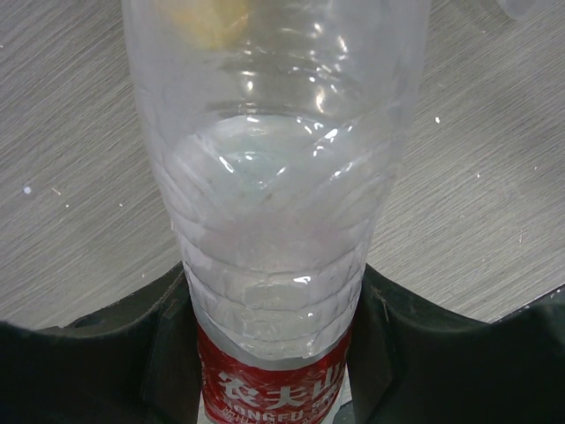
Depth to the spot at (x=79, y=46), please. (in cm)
About 32.0 centimeters.

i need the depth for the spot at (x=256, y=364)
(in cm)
About 6.6 centimeters.

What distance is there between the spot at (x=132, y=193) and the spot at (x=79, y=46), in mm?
About 144 millimeters.

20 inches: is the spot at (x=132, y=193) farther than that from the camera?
No.

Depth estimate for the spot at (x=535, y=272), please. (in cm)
About 31.4 centimeters.

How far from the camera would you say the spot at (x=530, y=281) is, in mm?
About 315 millimeters.

